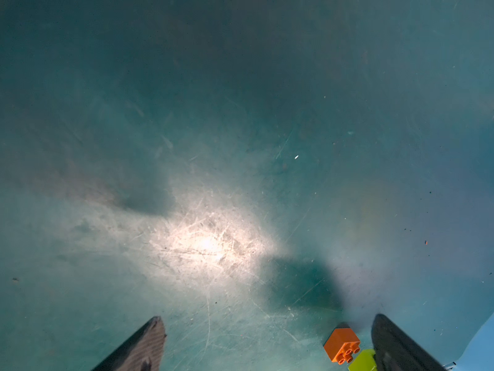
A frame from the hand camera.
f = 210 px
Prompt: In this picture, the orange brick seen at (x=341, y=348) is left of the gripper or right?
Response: right

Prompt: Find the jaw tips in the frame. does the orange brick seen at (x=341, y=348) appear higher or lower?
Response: In the frame, the orange brick seen at (x=341, y=348) appears lower than the jaw tips.

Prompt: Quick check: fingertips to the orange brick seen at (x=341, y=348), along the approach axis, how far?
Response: Still 8.4 centimeters.

